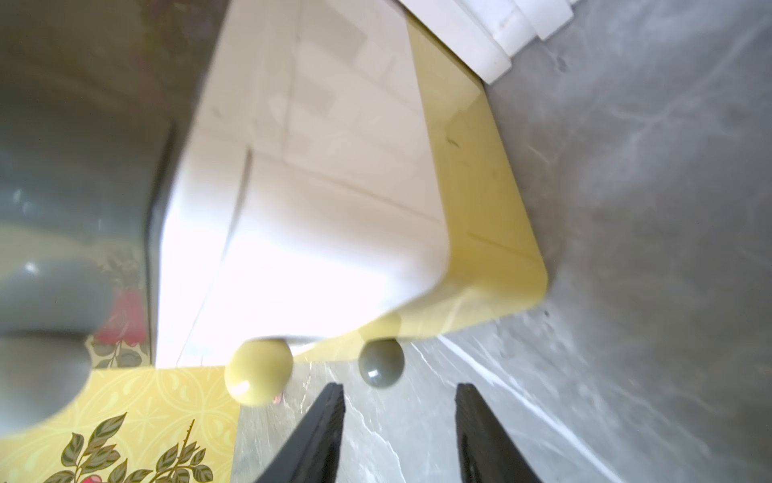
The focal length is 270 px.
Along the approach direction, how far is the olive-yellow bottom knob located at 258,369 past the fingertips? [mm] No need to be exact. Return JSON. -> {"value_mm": 21}
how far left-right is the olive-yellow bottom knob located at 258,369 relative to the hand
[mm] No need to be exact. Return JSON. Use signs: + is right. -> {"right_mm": -61}
